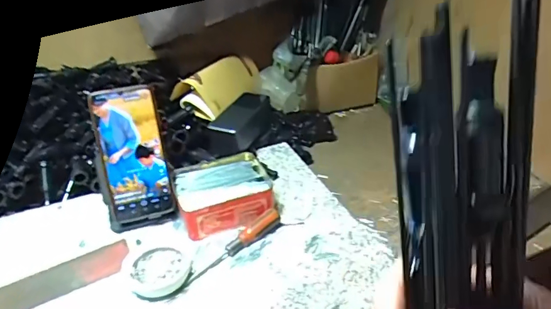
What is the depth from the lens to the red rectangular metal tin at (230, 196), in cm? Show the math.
Opposite edges: (178, 207), (272, 181)
True size across the line of sight: about 13.1 cm
Apparent size = sqrt((272 - 178)^2 + (207 - 181)^2) = 98 px
Focal length: about 430 px
Distance from the camera = focal length * true size / apparent size = 430 * 13.1 / 98 = 57.5 cm
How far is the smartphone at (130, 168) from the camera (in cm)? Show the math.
Opposite edges: (115, 88), (144, 225)
True size across the line of sight: about 17.9 cm
Apparent size = sqrt((144 - 115)^2 + (225 - 88)^2) = 140 px
Distance from the camera = focal length * true size / apparent size = 430 * 17.9 / 140 = 55.0 cm
